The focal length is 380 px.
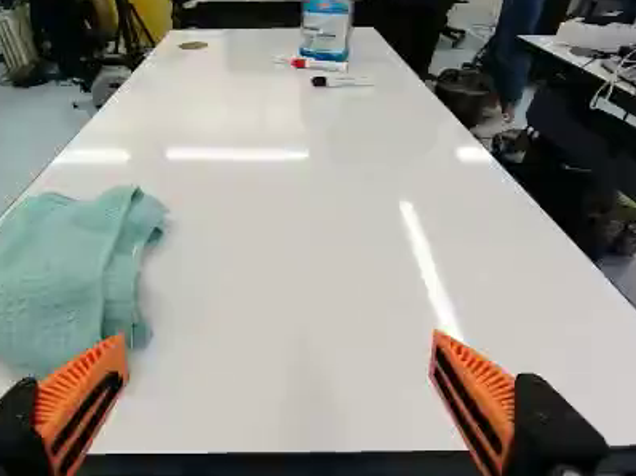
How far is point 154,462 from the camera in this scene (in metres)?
0.200

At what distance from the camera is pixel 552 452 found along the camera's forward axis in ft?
0.381

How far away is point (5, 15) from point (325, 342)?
4017mm

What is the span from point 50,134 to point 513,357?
2.831 m

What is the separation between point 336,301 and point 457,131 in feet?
1.326

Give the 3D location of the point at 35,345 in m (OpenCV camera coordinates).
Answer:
(-0.177, 0.068, 0.217)

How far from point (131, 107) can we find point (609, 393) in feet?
2.147

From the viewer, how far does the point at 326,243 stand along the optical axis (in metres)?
0.353

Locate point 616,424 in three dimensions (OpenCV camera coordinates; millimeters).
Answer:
(173, 109, 234)

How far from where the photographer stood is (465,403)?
0.149 m

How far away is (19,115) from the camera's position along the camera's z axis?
8.258 ft

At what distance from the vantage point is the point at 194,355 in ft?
0.787

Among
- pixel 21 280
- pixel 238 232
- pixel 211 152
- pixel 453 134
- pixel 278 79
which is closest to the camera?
pixel 21 280

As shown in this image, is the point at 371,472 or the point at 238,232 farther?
the point at 238,232

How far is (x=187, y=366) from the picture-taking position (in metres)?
0.233

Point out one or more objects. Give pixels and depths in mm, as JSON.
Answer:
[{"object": "green towel", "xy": [51, 281], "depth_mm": 238}, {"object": "spray bottle", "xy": [328, 5], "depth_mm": 781}, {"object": "white table", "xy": [274, 230], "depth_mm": 365}]

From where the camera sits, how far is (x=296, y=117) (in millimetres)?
604
